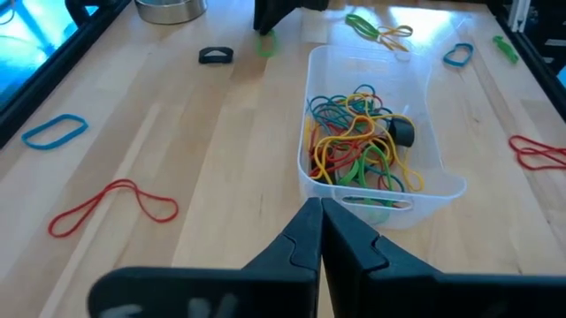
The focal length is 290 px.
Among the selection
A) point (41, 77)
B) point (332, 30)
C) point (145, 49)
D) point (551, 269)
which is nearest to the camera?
point (551, 269)

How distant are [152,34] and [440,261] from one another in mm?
536

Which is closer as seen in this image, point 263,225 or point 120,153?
point 263,225

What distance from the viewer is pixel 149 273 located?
3.5 cm

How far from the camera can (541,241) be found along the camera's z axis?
11.14 inches

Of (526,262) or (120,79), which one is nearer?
(526,262)

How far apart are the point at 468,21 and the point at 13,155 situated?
2.456 ft

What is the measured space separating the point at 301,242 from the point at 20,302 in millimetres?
300

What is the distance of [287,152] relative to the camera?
342 millimetres

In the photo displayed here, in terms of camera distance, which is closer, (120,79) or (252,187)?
(252,187)

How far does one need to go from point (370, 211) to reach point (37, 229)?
0.320m

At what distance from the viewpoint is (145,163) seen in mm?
327

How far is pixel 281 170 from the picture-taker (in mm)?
327

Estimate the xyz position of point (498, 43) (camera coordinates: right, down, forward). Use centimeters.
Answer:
(37.3, -20.8, 49.6)

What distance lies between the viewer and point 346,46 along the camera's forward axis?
18.93 inches

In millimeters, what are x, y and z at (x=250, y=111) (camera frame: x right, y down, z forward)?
(-46, -68, 382)

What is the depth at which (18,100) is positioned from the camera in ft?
1.185

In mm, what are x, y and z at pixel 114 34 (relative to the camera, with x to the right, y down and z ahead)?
(-293, -221, 486)

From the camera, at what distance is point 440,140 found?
1.181 ft

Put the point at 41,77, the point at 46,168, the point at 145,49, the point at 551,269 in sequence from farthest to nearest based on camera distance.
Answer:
the point at 145,49, the point at 41,77, the point at 46,168, the point at 551,269

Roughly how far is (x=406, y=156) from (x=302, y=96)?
0.160 metres

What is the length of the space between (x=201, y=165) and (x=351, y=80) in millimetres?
253

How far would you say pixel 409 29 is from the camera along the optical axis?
1.709 ft
